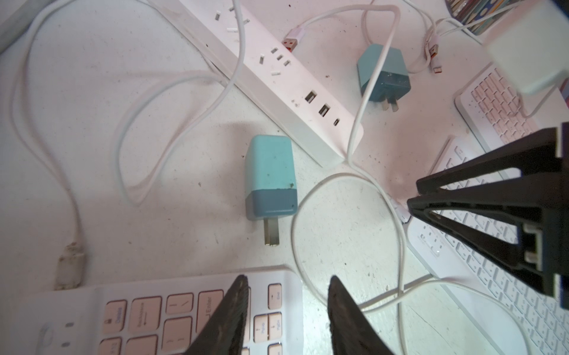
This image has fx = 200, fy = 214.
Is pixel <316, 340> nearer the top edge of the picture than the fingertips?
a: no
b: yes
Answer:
a: no
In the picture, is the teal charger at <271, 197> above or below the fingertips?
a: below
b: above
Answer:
b: above
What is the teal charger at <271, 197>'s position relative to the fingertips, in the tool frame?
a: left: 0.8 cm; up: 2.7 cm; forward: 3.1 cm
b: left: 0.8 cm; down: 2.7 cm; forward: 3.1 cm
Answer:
a: left: 0.8 cm; up: 2.7 cm; forward: 3.1 cm
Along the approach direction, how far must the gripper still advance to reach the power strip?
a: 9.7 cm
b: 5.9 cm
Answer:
a: 9.7 cm
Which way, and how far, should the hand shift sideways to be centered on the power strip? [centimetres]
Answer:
Left: 0.7 cm
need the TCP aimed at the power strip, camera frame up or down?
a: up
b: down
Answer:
a: up
